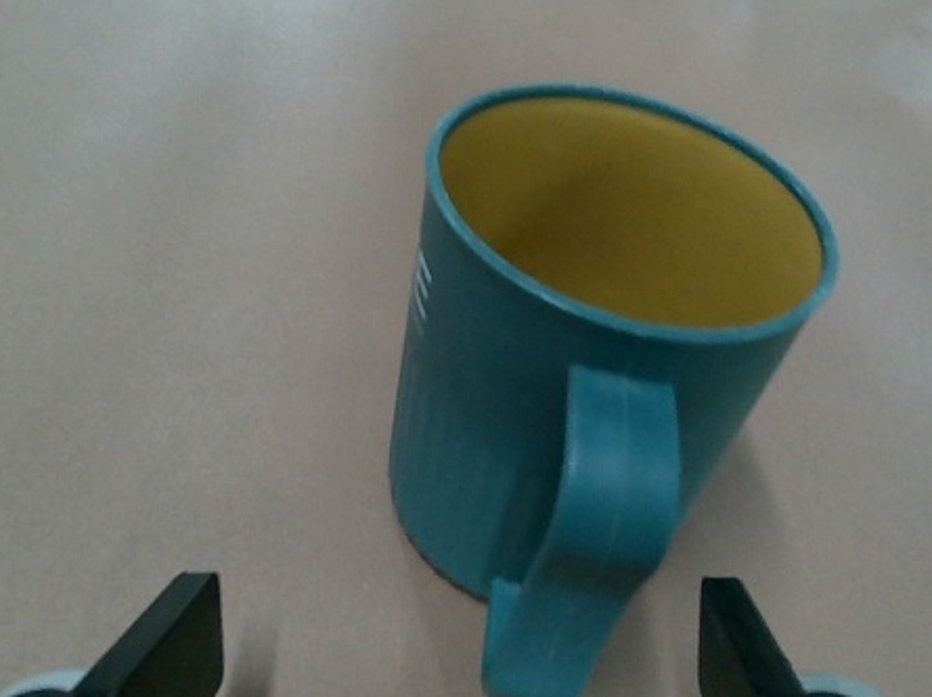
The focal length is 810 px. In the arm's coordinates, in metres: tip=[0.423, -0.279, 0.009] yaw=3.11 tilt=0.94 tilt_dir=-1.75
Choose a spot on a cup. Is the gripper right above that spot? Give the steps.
Cup: at (574, 358)
Going straight down, the gripper lands at: (450, 637)
Gap right in the image ≈ 0.009 m
Gap up in the image ≈ 0.007 m
Image right, in the arm's axes = (cos(yaw), sin(yaw)) = (cos(3.11), sin(3.11)) = (-1.000, 0.032)
Image up, in the arm's axes = (-sin(yaw), cos(yaw)) = (-0.032, -1.000)
Move = gap right × image right + gap up × image up = 0.009 × (-1.000, 0.032) + 0.007 × (-0.032, -1.000) = (-0.009, -0.007) m
New position = tip + move = (0.423, -0.279) + (-0.009, -0.007) = (0.414, -0.286) m
Distance to move = √((-0.009)² + (-0.007)²) = 0.011 m
Lined up (within 0.02 m)? 0.011 < 0.02, so yes
